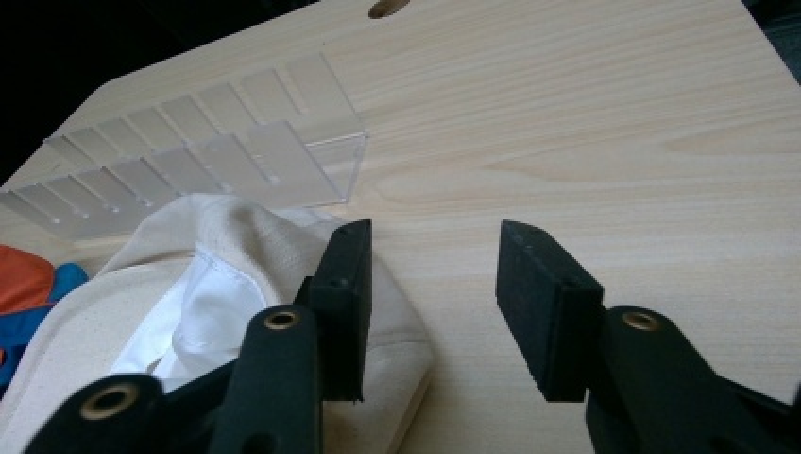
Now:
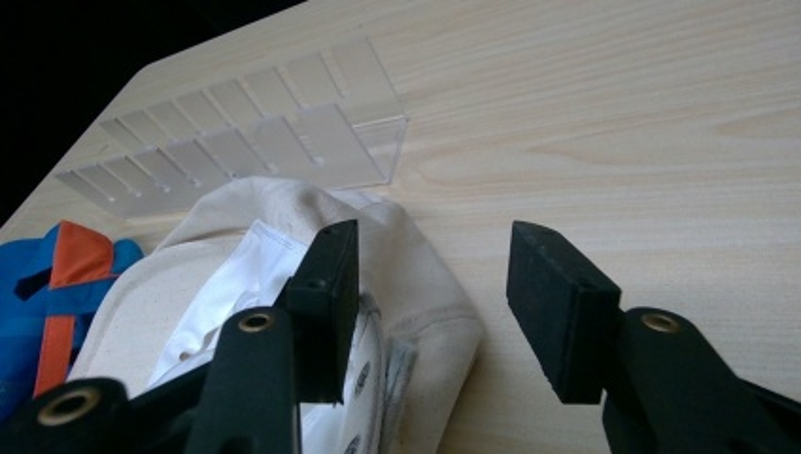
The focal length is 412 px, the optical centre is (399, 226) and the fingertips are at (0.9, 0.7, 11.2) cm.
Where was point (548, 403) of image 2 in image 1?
[505, 431]
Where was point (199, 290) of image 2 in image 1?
[144, 317]
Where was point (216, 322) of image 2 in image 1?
[160, 352]
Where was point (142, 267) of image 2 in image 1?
[81, 294]
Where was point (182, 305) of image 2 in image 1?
[125, 334]
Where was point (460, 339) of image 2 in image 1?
[403, 365]
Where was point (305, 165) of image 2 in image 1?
[259, 184]
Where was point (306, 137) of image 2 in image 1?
[260, 155]
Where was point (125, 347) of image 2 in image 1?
[60, 382]
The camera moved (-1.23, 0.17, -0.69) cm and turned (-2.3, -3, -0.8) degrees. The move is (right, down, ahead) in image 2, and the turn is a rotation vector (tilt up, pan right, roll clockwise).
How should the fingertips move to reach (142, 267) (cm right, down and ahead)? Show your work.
In image 1: (81, 294)
Lens distortion: small
Without the rotation = (81, 294) rotated by (2.3, 3, 0.8) degrees = (115, 271)
Disparity in x = 115 - 142 = -27 px
Pixels from centre = 115 - 399 = -284 px
Depth = (focal length * move right - pixels from centre * move ahead) / disparity = (412 * (-1.23) - (-284) * (-0.69)) / (-27) = (-506.76 - 195.96) / (-27) = -702.72 / (-27) = 26.0 cm
Right of the camera: about -16.4 cm
Down from the camera: about 2.6 cm
Offset = (right, down, depth) - fingertips = (-16.4, 2.6, 26.0) - (0.9, 0.7, 11.2) = (-17.3, 1.9, 14.8) cm
If I closed now, would that point be between the fingertips? no
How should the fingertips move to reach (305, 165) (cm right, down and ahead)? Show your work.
In image 1: (259, 184)
Lens distortion: small
Without the rotation = (259, 184) rotated by (2.3, 3, 0.8) degrees = (283, 166)
Disparity in x = 283 - 305 = -22 px
Pixels from centre = 283 - 399 = -116 px
Depth = (focal length * move right - pixels from centre * move ahead) / disparity = (412 * (-1.23) - (-116) * (-0.69)) / (-22) = (-506.76 - 80.04) / (-22) = -586.8 / (-22) = 26.7 cm
Right of the camera = (x - centre x) * depth / focal length = (305 - 399) * 26.7 / 412 = -6.1 cm
Down from the camera = (y - centre y) * depth / focal length = (165 - 226) * 26.7 / 412 = -4.0 cm
Offset = (right, down, depth) - fingertips = (-6.1, -4.0, 26.7) - (0.9, 0.7, 11.2) = (-7.0, -4.7, 15.5) cm
If I closed now, would that point be between the fingertips? no
